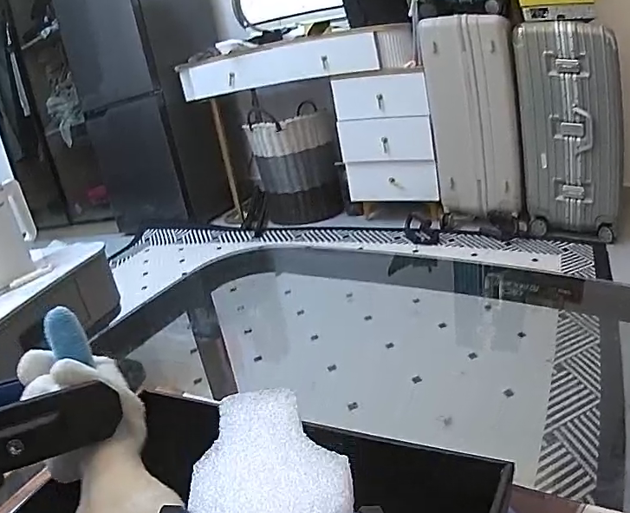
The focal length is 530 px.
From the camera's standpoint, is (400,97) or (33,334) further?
(400,97)

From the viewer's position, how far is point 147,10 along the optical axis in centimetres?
204.3

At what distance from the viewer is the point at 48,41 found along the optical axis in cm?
236.4

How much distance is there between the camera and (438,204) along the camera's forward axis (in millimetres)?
1953

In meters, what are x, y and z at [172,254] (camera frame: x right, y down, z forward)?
(-0.569, -0.019, 2.107)

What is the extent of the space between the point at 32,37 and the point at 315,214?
70.35 inches

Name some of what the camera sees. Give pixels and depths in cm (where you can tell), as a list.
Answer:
- open black box [428,486]: 17.8 cm
- glass table [506,347]

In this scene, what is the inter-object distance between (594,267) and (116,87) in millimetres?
2019

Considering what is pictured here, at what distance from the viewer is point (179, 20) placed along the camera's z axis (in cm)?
219.5

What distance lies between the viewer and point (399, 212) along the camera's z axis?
2.103 metres

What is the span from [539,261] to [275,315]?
1288mm

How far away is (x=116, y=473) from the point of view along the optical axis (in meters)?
0.143

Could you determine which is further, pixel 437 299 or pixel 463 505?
pixel 437 299

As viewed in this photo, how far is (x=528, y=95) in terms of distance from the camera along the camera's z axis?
5.232ft

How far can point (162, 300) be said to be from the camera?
0.566 metres

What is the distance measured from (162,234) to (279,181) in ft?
2.078

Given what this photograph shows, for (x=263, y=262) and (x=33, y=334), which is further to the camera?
(x=33, y=334)

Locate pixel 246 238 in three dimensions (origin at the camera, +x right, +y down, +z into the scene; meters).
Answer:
(-0.269, -0.075, 2.114)
